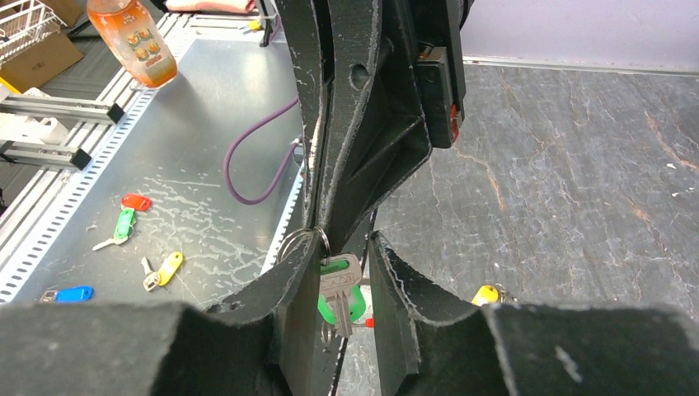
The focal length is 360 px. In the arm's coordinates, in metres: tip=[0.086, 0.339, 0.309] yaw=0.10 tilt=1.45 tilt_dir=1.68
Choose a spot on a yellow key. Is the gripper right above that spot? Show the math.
Yellow key: at (171, 264)
Spot straight below the gripper: (347, 253)
Offset right in the image ≈ -0.270 m
Offset up in the image ≈ 0.117 m, ignoring height (the point only appears below the landing spot because of the viewpoint)
Image right, in the arm's axes = (cos(yaw), sin(yaw)) = (cos(0.10), sin(0.10)) = (0.995, 0.100)
Image up, in the arm's axes = (-sin(yaw), cos(yaw)) = (-0.100, 0.995)
Move = offset right · image right + offset up · image up = -0.270 · (0.995, 0.100) + 0.117 · (-0.100, 0.995) = (-0.280, 0.089) m
Goal = tip + move = (0.086, 0.339) + (-0.280, 0.089) = (-0.194, 0.428) m
Distance to move = √((-0.280)² + 0.089²) = 0.294 m
Lined up (within 0.02 m)? 0.294 ≥ 0.02, so no
